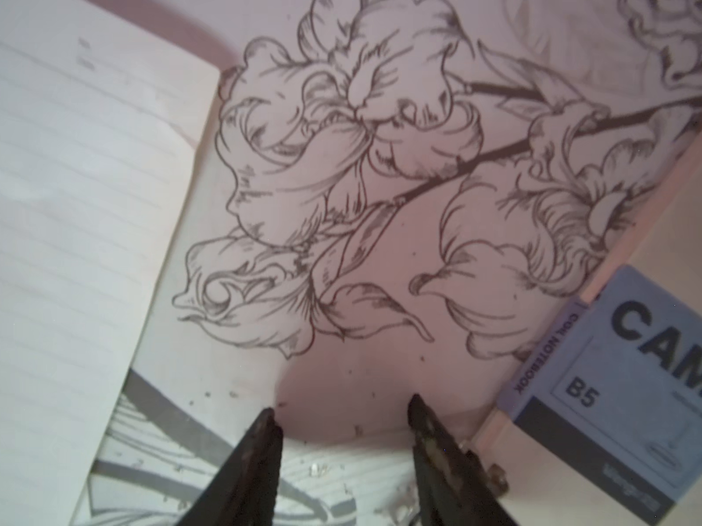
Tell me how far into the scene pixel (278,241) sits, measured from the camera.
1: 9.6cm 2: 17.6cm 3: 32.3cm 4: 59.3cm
1: 9.6cm
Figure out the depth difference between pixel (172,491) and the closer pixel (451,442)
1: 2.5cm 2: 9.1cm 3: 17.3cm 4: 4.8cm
1: 2.5cm
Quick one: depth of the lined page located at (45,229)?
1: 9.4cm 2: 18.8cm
1: 9.4cm
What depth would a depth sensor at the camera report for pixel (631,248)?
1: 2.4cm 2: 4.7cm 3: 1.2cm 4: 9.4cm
4: 9.4cm
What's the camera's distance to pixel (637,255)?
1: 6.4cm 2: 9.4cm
2: 9.4cm
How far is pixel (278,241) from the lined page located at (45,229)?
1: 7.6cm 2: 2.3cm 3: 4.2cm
1: 7.6cm
